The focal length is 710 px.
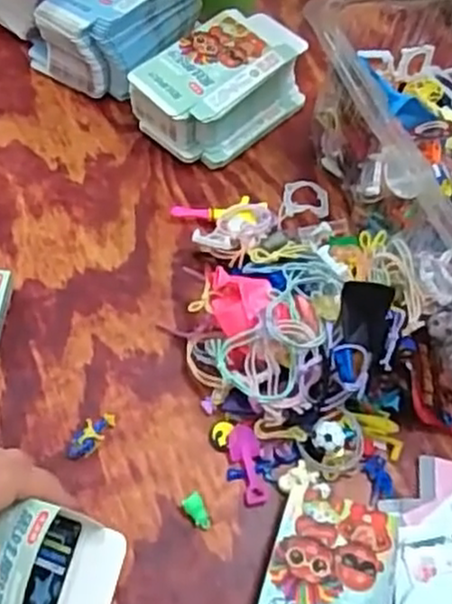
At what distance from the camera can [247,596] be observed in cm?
47.8

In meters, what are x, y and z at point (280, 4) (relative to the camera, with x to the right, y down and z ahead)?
(0.063, -0.336, 0.770)

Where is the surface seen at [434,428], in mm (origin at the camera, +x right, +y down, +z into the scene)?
(146, 85, 549)

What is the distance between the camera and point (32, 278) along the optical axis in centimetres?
55.7

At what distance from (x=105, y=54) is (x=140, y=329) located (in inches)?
10.12

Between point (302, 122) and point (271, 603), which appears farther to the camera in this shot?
point (302, 122)

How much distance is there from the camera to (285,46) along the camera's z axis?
0.620 meters

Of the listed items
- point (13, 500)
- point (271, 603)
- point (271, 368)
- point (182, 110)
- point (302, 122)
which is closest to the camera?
point (13, 500)

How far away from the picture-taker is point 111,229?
1.940 feet

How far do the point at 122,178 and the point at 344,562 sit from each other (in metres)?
0.338

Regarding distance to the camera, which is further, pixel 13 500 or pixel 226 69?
pixel 226 69

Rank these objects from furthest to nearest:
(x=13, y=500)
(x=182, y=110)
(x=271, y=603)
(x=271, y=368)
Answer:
(x=182, y=110), (x=271, y=368), (x=271, y=603), (x=13, y=500)

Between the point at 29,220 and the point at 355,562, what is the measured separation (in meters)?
0.343

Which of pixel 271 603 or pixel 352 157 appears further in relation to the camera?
pixel 352 157

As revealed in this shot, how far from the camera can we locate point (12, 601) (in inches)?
14.41

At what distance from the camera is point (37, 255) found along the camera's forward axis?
22.33 inches

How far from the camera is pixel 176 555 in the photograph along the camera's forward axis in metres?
0.485

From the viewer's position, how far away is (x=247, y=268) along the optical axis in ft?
1.787

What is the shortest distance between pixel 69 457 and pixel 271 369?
0.485ft

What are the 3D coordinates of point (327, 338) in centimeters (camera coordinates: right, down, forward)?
(6.7, 2.2, 50.5)

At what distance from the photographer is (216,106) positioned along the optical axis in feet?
1.947

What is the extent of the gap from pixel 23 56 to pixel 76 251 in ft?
0.782

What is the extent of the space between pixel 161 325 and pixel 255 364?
0.083m
